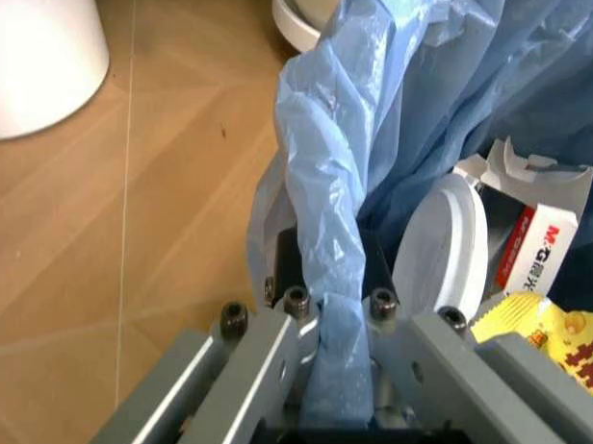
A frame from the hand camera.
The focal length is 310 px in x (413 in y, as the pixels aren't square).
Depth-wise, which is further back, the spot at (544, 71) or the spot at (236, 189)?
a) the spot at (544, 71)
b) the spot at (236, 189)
b) the spot at (236, 189)
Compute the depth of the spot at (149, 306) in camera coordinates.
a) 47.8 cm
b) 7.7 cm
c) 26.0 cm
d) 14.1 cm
a) 47.8 cm
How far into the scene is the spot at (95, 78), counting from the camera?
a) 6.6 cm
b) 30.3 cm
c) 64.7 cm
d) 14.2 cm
c) 64.7 cm
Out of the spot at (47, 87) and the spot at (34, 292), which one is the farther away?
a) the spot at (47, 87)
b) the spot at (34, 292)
a) the spot at (47, 87)
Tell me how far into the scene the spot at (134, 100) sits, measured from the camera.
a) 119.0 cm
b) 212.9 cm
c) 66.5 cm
c) 66.5 cm
